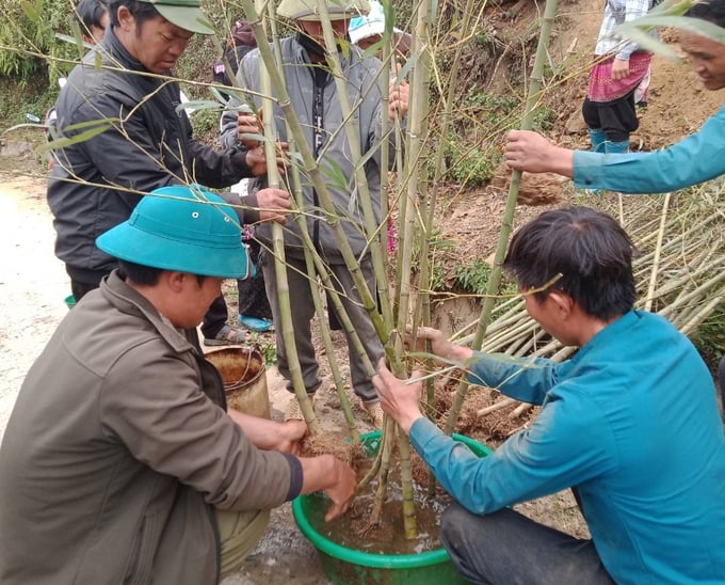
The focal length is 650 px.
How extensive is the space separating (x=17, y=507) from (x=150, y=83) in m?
1.41

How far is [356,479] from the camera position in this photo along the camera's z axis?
2166 millimetres

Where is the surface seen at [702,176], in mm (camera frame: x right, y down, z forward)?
(913, -311, 1754)

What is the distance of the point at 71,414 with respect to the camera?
1.42 m

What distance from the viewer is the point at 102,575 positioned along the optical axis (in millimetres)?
1519

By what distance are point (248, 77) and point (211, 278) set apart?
1234mm

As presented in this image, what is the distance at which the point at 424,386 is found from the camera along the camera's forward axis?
99.7 inches

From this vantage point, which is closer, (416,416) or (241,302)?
(416,416)

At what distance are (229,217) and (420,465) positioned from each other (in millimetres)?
1154

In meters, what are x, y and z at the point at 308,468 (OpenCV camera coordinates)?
(-0.15, 0.47, 1.76)

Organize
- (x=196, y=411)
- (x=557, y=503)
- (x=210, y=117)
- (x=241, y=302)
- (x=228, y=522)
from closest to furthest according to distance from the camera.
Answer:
(x=196, y=411) < (x=228, y=522) < (x=557, y=503) < (x=241, y=302) < (x=210, y=117)

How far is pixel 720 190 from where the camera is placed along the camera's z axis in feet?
9.86

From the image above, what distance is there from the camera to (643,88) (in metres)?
4.59

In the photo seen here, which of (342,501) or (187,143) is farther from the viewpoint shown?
(187,143)

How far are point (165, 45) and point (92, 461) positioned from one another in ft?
4.33

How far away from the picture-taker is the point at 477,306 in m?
4.11

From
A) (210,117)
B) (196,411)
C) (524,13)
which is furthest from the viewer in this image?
(210,117)

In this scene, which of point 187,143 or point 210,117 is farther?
point 210,117

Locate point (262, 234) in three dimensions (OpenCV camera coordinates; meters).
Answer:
(-0.40, -0.23, 2.59)

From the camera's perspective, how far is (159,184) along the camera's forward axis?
2148mm

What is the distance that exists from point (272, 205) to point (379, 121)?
756 mm

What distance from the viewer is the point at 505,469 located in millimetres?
1486

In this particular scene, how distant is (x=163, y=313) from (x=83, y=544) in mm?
573
